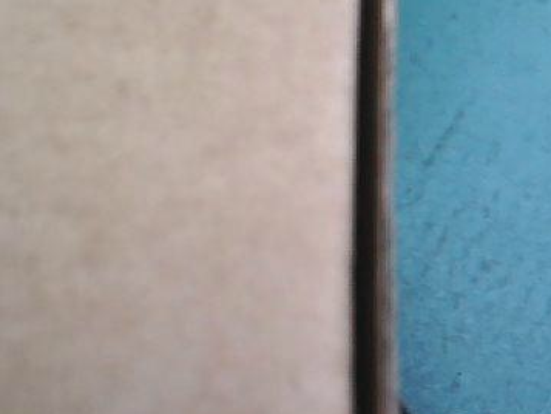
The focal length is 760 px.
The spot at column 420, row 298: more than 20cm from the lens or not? yes
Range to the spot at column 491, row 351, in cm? 23.8cm
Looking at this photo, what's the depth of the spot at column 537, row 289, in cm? 24.2cm
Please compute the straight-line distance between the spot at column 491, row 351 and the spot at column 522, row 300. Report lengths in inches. 0.8in
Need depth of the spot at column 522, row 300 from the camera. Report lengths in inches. 9.5in
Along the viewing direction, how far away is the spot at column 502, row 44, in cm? 26.9cm
